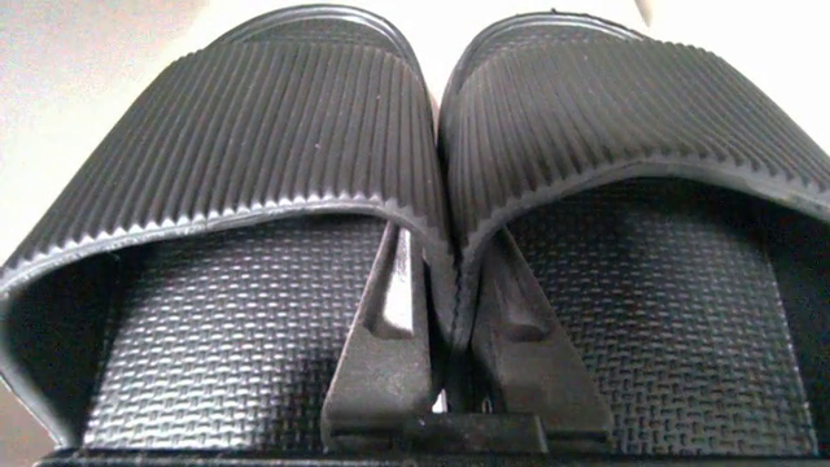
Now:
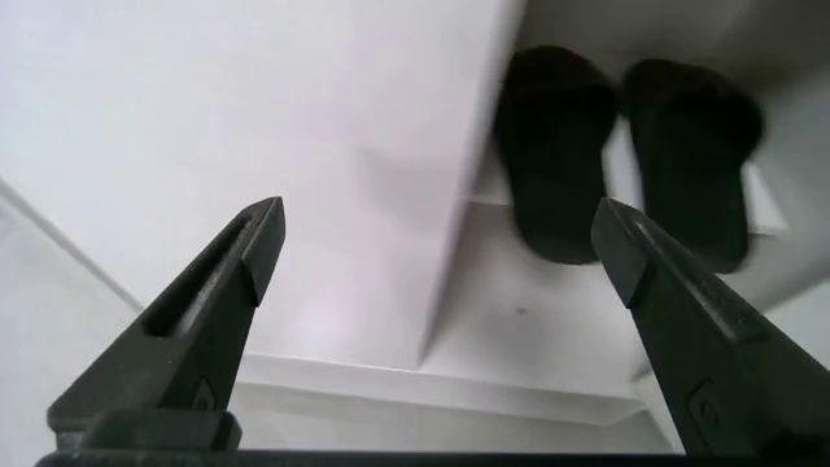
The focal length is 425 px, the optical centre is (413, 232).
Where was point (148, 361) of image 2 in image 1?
on the gripper
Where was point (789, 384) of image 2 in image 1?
on the gripper
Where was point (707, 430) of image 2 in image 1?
on the gripper
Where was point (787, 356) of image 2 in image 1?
on the gripper
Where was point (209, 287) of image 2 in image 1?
on the gripper
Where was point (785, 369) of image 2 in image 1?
on the gripper
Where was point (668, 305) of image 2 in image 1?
on the gripper
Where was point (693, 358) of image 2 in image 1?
on the gripper
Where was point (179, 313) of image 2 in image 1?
on the gripper
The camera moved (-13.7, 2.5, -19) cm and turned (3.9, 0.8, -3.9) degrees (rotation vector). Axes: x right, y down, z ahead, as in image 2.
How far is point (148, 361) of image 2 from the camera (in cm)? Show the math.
Same point in image 1: it moves with the camera, so can't triangulate
Estimated depth ≈ 6.7 cm
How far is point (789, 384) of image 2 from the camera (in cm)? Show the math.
Same point in image 1: it moves with the camera, so can't triangulate
Estimated depth ≈ 6.7 cm
